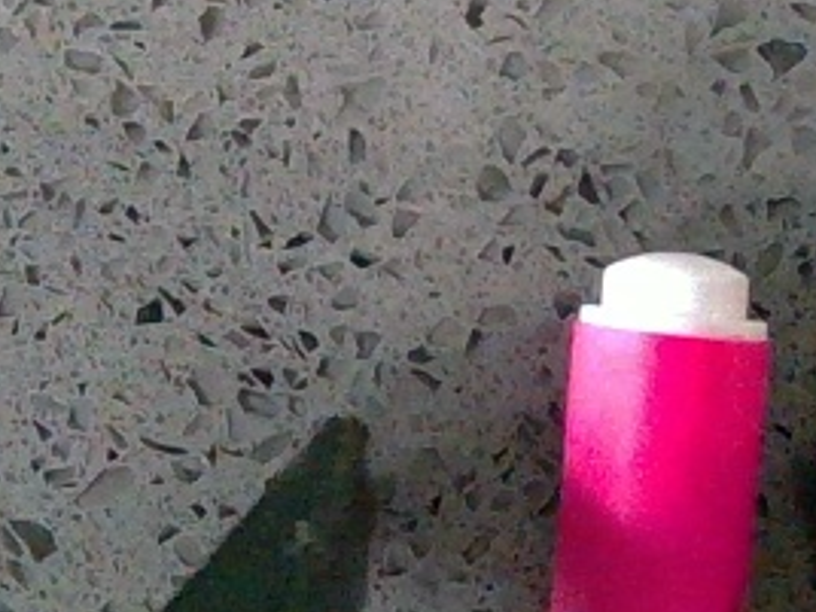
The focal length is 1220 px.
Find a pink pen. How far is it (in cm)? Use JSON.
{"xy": [656, 604], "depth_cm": 8.8}
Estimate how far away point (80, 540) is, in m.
0.103
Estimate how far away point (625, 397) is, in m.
0.090
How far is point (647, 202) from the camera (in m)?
0.101
